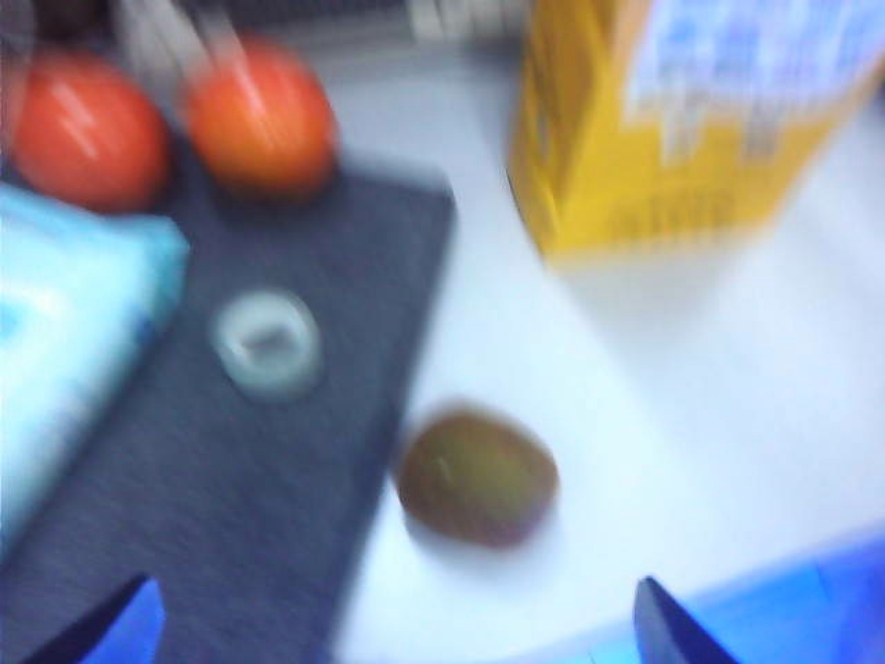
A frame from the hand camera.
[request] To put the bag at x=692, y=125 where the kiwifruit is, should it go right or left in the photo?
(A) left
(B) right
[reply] (A)
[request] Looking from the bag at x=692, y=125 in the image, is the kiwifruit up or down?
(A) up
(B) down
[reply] (B)
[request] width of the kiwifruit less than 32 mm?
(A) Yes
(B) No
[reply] (B)
